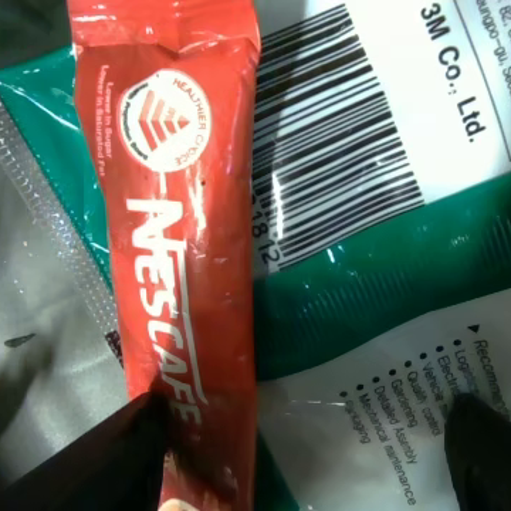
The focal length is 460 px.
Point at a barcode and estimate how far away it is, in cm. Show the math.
Pixel: (332, 175)
Opposite edges: (264, 38), (347, 236)
Span in the image = sqrt((347 - 264)^2 + (236 - 38)^2) = 215 px
True span ≈ 3.8 cm
Depth = focal length * true span / span in the image = 460 * 3.8 / 215 = 8.1 cm
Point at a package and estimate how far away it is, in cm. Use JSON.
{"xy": [165, 51], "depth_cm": 7.3}
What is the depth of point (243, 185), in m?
0.08
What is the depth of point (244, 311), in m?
0.08
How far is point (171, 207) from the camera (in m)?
0.08
